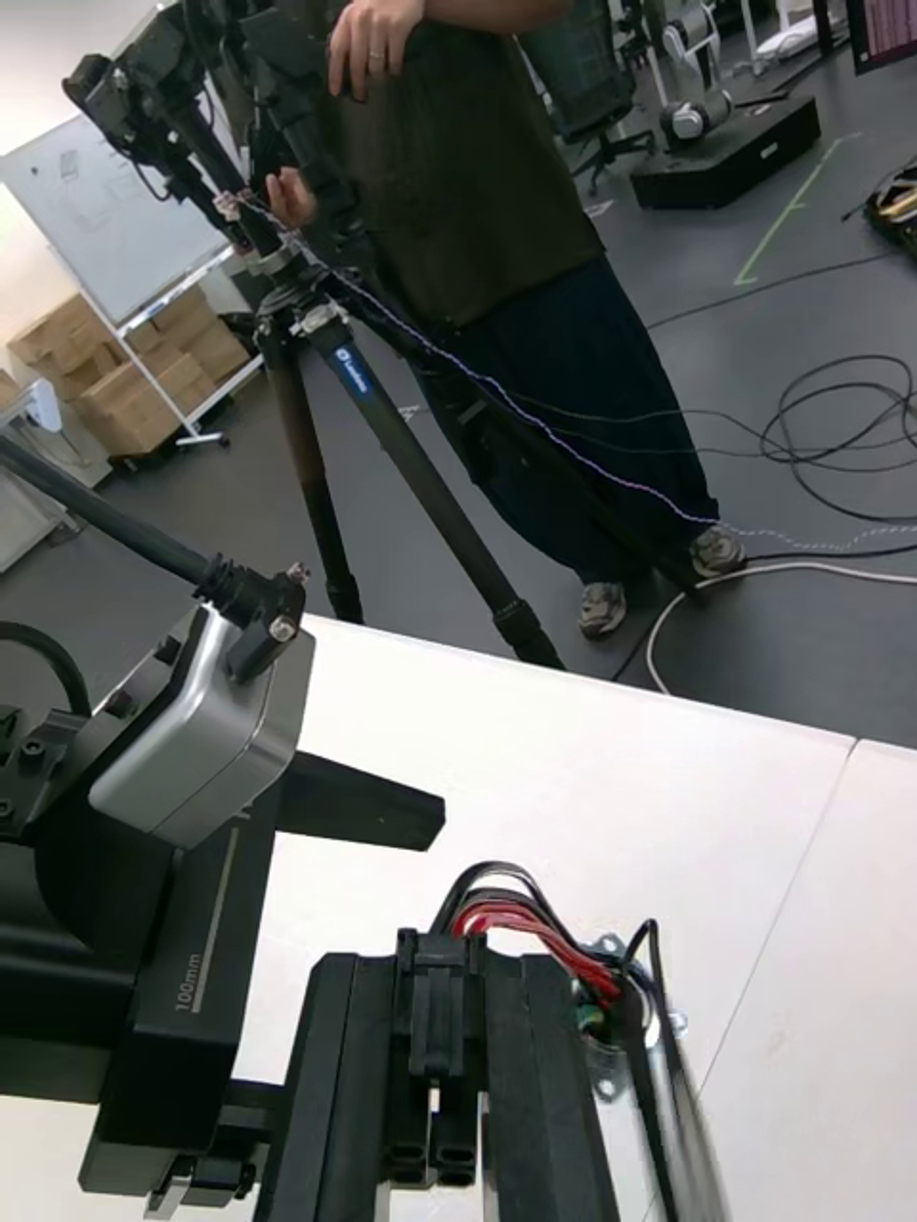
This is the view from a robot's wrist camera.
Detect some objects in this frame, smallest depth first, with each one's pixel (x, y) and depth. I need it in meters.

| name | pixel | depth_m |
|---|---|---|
| black tripod | [153, 88] | 0.744 |
| black box | [761, 140] | 3.223 |
| black office chair | [574, 58] | 3.660 |
| whiteboard | [125, 245] | 3.978 |
| brown cardboard box | [71, 331] | 4.420 |
| brown cardboard box | [144, 337] | 4.451 |
| brown cardboard box | [123, 411] | 4.483 |
| brown cardboard box | [186, 382] | 4.641 |
| brown cardboard box | [216, 348] | 4.746 |

